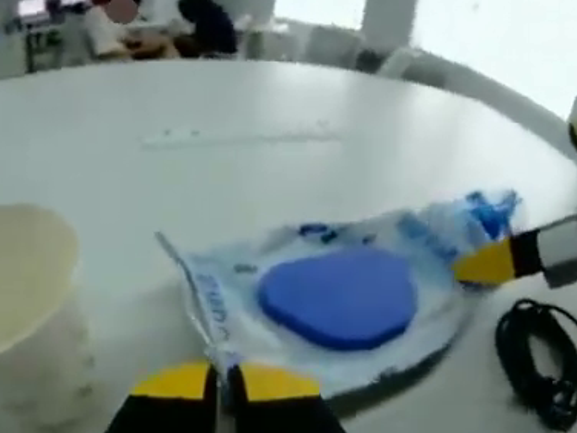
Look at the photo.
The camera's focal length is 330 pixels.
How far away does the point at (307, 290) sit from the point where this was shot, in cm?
17.8 centimetres

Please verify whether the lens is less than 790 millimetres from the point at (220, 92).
Yes

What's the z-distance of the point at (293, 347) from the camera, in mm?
149 millimetres

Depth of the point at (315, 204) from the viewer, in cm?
28.4 centimetres

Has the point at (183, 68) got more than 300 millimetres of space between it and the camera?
Yes

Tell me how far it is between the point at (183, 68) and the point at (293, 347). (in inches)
29.6 inches

